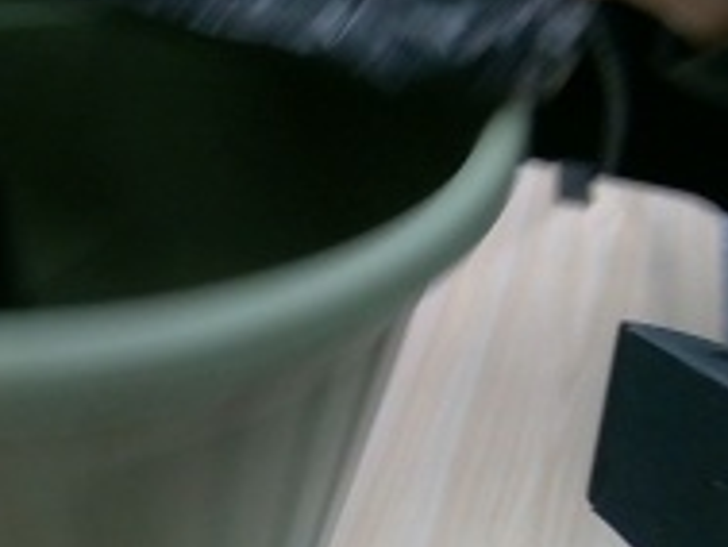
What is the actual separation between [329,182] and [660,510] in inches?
6.70

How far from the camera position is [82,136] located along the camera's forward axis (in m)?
0.28

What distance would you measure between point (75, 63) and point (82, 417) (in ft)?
0.59

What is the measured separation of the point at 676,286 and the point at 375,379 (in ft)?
1.10

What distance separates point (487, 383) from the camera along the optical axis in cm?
40.9

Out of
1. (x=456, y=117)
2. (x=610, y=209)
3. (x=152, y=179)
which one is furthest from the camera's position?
(x=610, y=209)

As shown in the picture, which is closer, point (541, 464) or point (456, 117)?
point (456, 117)

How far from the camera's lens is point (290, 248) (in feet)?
0.90

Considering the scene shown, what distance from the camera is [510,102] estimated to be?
0.18m

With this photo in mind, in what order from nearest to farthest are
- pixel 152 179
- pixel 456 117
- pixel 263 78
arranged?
pixel 456 117, pixel 263 78, pixel 152 179

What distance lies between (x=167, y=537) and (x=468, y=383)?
0.26 m

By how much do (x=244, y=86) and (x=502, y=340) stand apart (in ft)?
0.73

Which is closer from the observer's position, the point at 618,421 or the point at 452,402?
the point at 618,421

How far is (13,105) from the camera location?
26.3 centimetres

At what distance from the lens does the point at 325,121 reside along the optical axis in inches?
9.73

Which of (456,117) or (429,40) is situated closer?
(429,40)

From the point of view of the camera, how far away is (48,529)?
15.0cm

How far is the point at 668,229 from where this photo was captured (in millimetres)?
536

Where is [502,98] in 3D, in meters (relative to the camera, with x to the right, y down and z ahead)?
(0.027, -0.036, 0.183)

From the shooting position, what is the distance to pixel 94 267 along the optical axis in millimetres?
296

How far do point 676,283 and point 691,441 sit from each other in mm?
420

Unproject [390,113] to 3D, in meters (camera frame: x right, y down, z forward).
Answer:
(0.006, -0.042, 0.228)

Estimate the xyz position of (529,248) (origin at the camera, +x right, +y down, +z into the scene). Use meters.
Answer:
(0.090, -0.014, 0.502)
